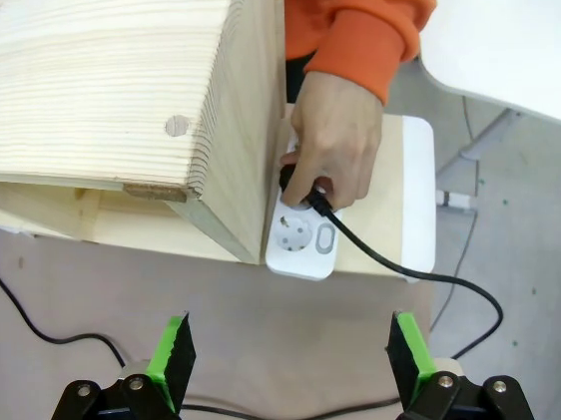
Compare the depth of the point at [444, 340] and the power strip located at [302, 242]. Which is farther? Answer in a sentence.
It's the point at [444, 340].
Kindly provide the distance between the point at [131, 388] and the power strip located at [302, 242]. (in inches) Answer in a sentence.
I get 10.9 inches.
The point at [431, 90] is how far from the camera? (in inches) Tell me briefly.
Roughly 59.2 inches.
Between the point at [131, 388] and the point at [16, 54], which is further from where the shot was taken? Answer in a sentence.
That would be the point at [16, 54].
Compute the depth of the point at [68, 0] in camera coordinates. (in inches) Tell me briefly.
Roughly 5.3 inches from the viewpoint.
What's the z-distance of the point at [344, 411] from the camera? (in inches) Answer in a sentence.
The point at [344, 411] sits about 15.5 inches away.
